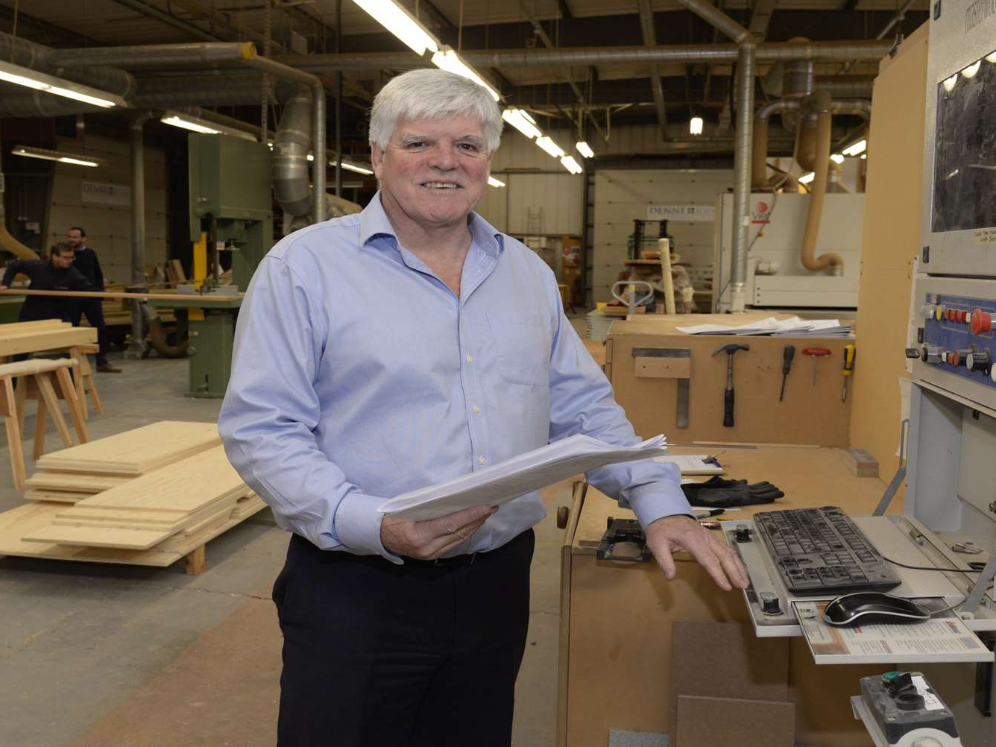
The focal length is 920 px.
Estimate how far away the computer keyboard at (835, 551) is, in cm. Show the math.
Edge pixels: (754, 515), (901, 583)
Real span ≈ 26.5 cm
Apparent span = √((901 − 754)² + (583 − 515)²) = 162 px
Depth = focal length × real span ÷ apparent span = 920 × 26.5 ÷ 162 = 150.5 cm
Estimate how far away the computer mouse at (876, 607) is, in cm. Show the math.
Edge pixels: (823, 618), (929, 612)
Real span ≈ 14.7 cm
Apparent span = √((929 − 823)² + (618 − 612)²) = 106 px
Depth = focal length × real span ÷ apparent span = 920 × 14.7 ÷ 106 = 127.6 cm
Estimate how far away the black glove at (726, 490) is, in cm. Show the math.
Edge pixels: (683, 492), (783, 492)
Real span ≈ 23.7 cm
Apparent span = 783 − 683 = 100 px
Depth = focal length × real span ÷ apparent span = 920 × 23.7 ÷ 100 = 218.0 cm
